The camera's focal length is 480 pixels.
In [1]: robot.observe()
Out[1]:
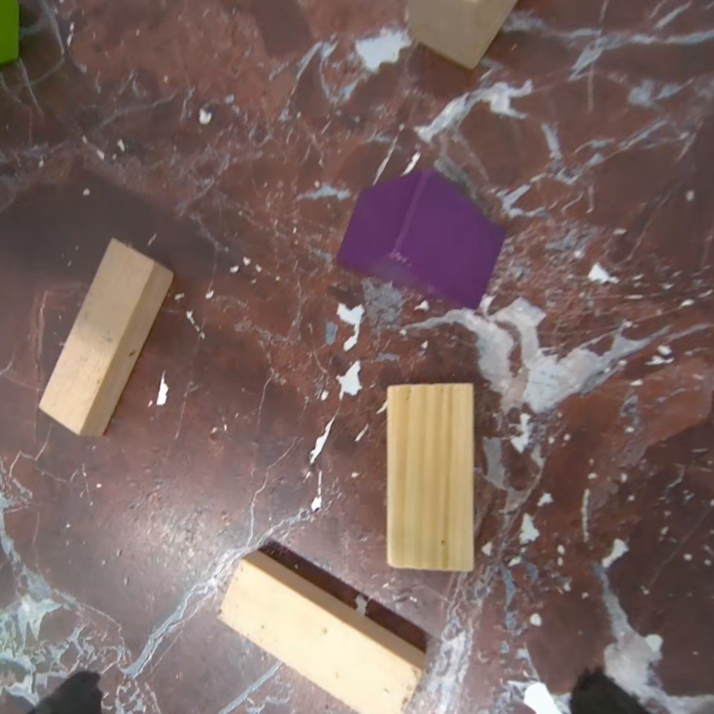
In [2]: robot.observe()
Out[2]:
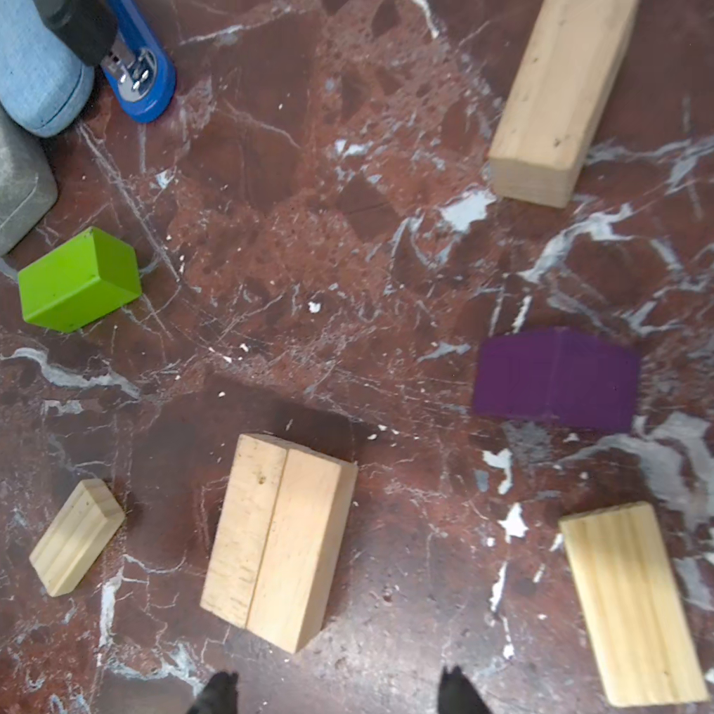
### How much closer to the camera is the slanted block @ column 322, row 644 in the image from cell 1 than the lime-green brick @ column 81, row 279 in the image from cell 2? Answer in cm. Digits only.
7.9

